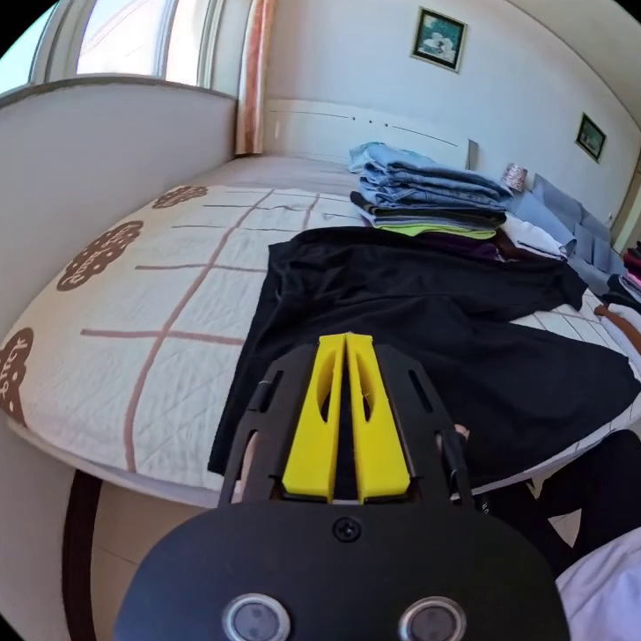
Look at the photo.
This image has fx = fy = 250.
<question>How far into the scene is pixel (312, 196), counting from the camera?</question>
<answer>roughly 102.8 centimeters</answer>
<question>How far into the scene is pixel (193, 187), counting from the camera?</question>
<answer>roughly 107.6 centimeters</answer>
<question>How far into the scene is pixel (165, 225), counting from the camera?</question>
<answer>roughly 69.5 centimeters</answer>
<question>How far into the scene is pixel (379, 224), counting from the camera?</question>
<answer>roughly 66.0 centimeters</answer>
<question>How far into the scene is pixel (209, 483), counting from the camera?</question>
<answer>roughly 25.9 centimeters</answer>
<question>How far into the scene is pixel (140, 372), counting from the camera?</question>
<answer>roughly 30.8 centimeters</answer>
